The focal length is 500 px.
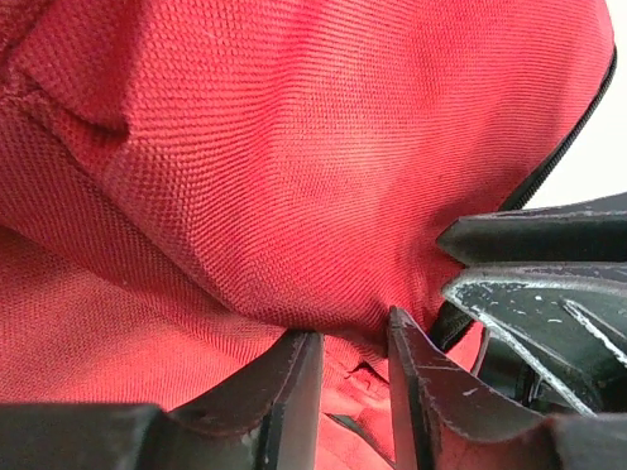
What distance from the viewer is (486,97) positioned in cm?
16.7

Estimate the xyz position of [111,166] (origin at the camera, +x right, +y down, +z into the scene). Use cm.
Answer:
(-3.2, -1.1, 8.1)

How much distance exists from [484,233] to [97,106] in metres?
0.13

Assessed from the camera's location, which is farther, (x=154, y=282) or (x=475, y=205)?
(x=475, y=205)

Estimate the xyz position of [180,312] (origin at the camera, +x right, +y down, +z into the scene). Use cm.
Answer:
(-3.6, 2.1, 13.7)

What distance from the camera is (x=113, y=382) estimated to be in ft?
0.49

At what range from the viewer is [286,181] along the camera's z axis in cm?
11.4

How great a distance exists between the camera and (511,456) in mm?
40

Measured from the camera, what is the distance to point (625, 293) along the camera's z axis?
12.8 centimetres

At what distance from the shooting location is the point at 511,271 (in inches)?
5.41

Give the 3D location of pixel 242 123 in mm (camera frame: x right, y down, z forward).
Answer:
(-13, -21, 95)

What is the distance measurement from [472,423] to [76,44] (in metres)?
0.08

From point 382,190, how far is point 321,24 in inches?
2.17

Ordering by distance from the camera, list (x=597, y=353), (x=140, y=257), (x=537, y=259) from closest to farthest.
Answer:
(x=140, y=257) < (x=597, y=353) < (x=537, y=259)

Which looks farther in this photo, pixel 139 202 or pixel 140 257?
pixel 140 257

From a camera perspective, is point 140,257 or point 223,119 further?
point 140,257

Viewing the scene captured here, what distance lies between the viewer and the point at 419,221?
16.7 centimetres

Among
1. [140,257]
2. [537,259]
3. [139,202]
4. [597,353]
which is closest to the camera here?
[139,202]

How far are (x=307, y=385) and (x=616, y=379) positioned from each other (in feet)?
0.36

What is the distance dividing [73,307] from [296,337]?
0.06m

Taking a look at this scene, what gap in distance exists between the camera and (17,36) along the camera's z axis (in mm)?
76

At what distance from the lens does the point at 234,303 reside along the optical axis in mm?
116

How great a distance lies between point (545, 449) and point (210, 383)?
0.15 m
